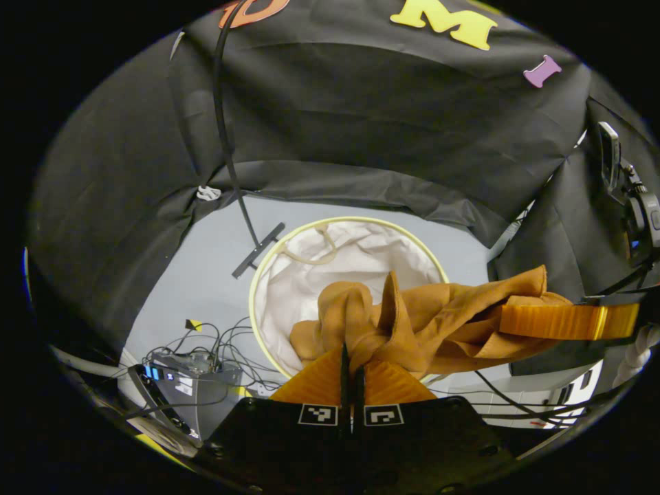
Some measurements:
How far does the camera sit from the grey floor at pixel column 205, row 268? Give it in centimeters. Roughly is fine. 82 cm
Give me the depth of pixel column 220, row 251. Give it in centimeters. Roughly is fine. 86 cm
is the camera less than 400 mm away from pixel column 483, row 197 no
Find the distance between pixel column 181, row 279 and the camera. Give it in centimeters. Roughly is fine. 79 cm
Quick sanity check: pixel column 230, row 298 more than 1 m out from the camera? no
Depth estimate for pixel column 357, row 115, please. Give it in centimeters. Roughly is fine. 63 cm
